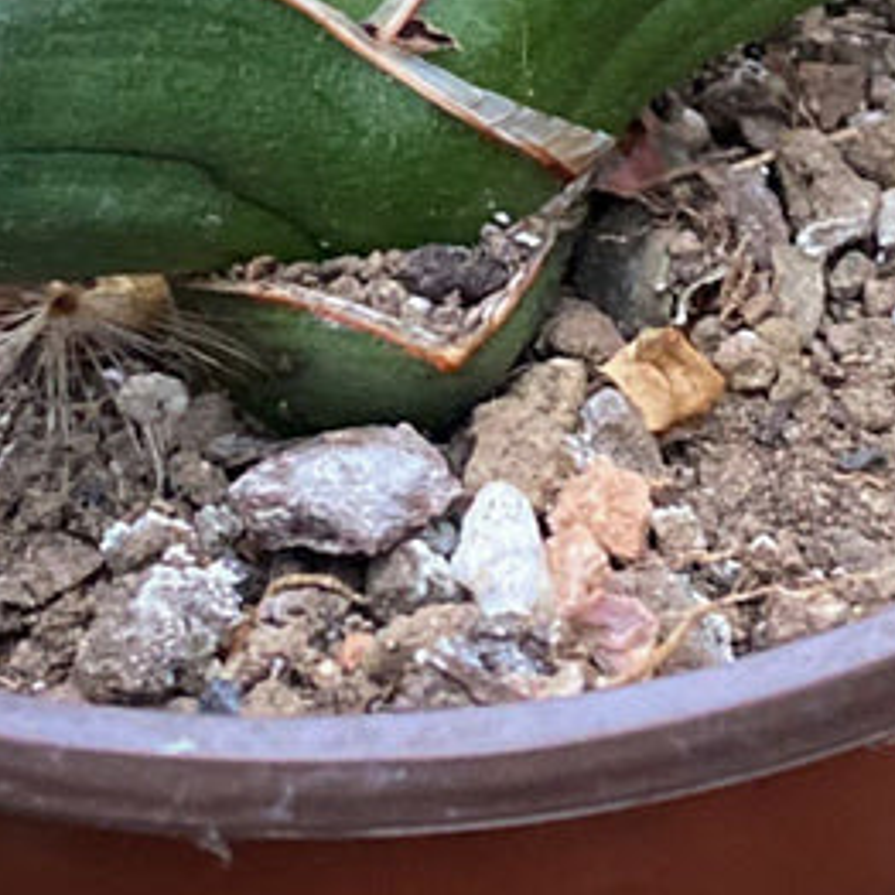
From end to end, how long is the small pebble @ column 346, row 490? 0.4 inches
